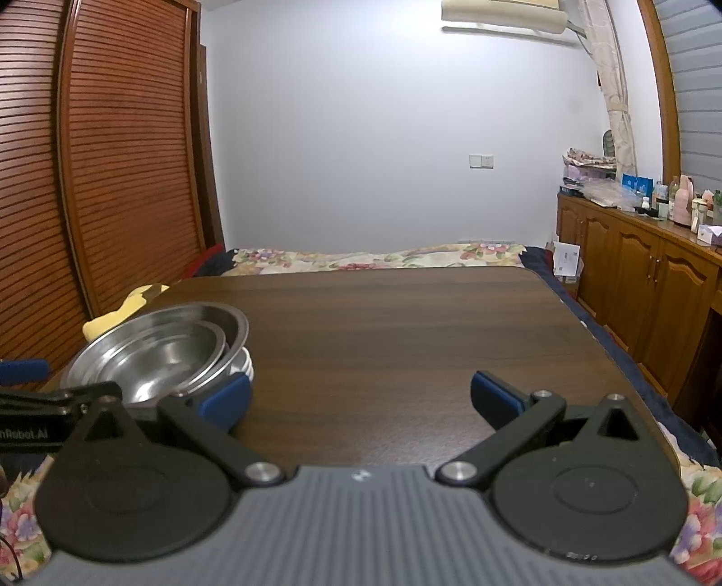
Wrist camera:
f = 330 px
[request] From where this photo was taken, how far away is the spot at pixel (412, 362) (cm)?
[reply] 32.1 centimeters
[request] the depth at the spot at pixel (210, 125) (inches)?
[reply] 85.6 inches
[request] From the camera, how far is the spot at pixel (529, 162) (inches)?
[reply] 78.3 inches
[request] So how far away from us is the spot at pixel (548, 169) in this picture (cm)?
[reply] 197.7 centimeters
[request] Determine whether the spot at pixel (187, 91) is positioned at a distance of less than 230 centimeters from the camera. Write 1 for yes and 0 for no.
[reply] 1
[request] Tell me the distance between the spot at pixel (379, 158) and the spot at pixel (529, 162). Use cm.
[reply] 106.2 centimeters
